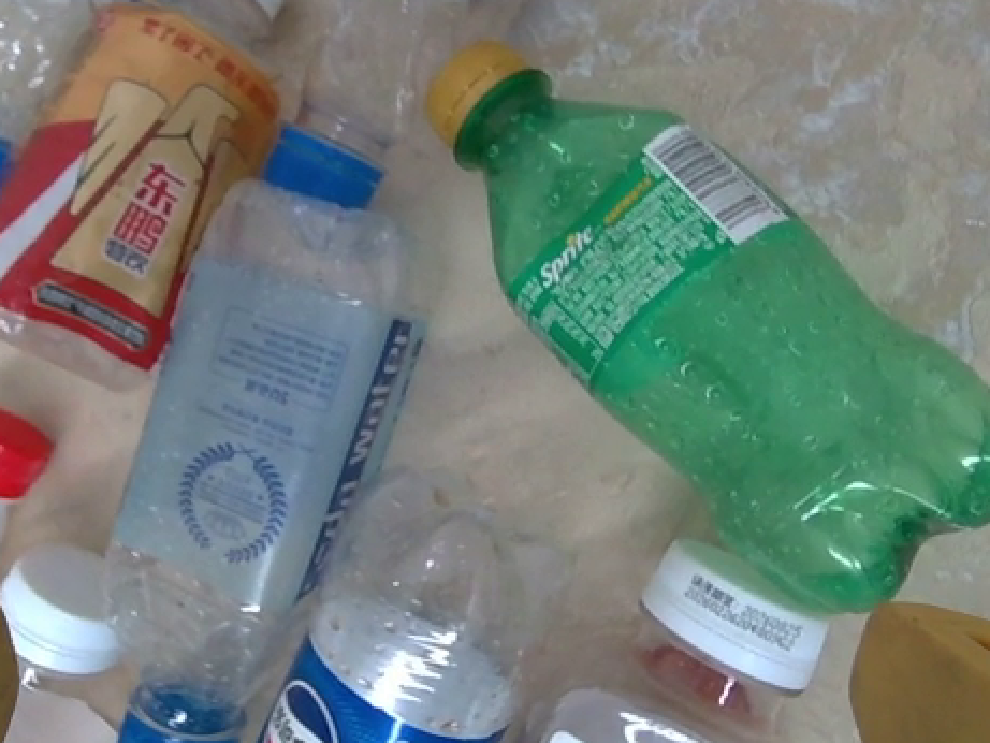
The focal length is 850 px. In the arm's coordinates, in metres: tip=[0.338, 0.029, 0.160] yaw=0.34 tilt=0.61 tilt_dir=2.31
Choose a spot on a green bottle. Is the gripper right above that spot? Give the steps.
Green bottle: at (834, 436)
Going straight down, the gripper lands at: (575, 502)
Gap right in the image ≈ 0.056 m
Gap up in the image ≈ 0.020 m
Image right, in the arm's axes = (cos(yaw), sin(yaw)) = (cos(0.34), sin(0.34)) = (0.943, 0.333)
Image up, in the arm's axes = (-sin(yaw), cos(yaw)) = (-0.333, 0.943)
Move = gap right · image right + gap up · image up = 0.056 · (0.943, 0.333) + 0.020 · (-0.333, 0.943) = (0.046, 0.038) m
Goal = tip + move = (0.338, 0.029) + (0.046, 0.038) = (0.384, 0.067) m
Distance to move = √(0.046² + 0.038²) = 0.060 m
Lined up (within 0.02 m)? 0.060 ≥ 0.02, so no
